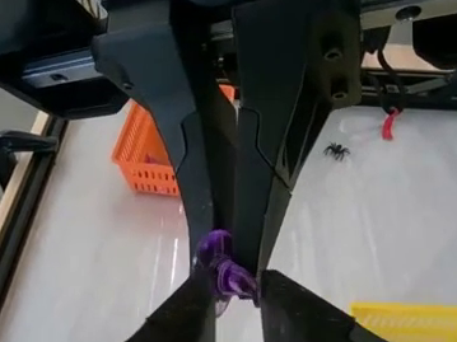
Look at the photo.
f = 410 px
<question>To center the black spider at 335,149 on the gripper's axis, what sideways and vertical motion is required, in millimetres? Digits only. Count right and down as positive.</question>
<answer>154, 42</answer>
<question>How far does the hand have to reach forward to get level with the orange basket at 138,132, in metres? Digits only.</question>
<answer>0.384</answer>
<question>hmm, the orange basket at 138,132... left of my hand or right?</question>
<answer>left</answer>
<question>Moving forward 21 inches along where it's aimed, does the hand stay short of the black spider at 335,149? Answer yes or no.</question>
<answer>No</answer>
